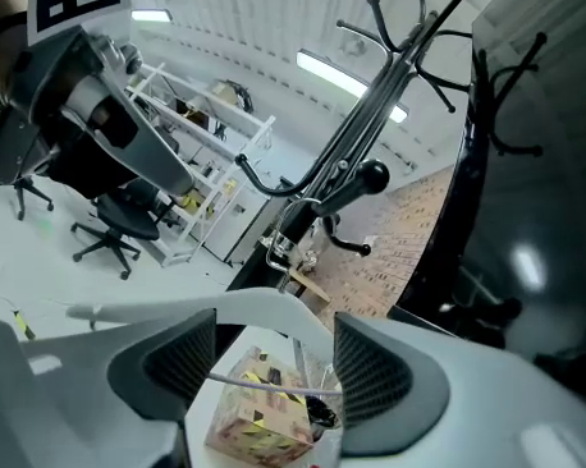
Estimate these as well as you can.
am i right that point (306, 210) is further from camera than point (438, 180)
Answer in JSON.
Answer: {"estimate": false}
Would you say point (220, 237) sits under 2 meters away from the camera? Answer in JSON.
Answer: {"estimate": false}
i need the depth for point (151, 189)
Give it in m. A rough figure will do. Answer in JSON.
Answer: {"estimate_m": 1.3}
